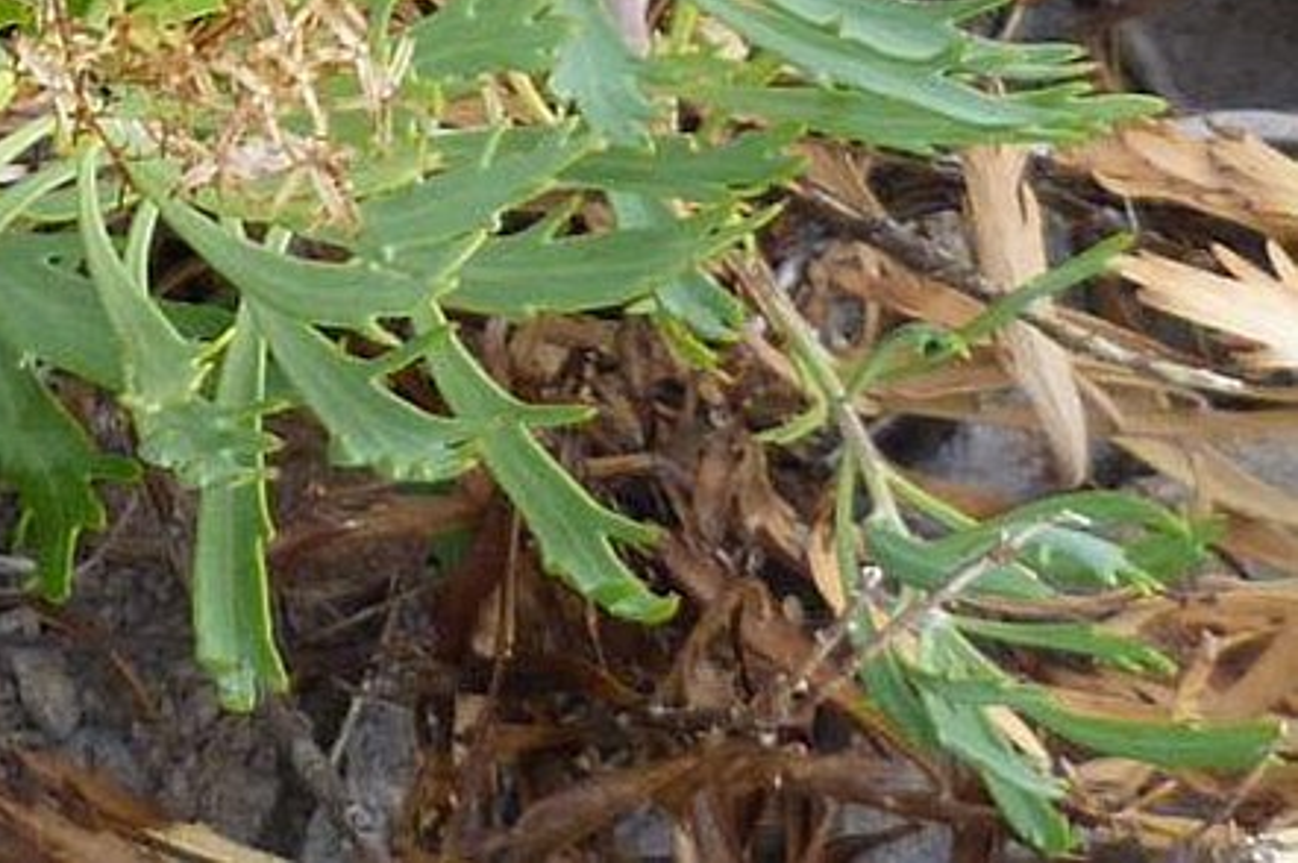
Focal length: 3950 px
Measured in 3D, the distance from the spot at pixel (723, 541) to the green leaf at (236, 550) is 11.5 cm.
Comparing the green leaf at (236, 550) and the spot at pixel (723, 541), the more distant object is the spot at pixel (723, 541).
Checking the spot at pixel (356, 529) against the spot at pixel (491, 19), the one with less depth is the spot at pixel (491, 19).
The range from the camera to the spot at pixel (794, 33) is 43.8 cm.
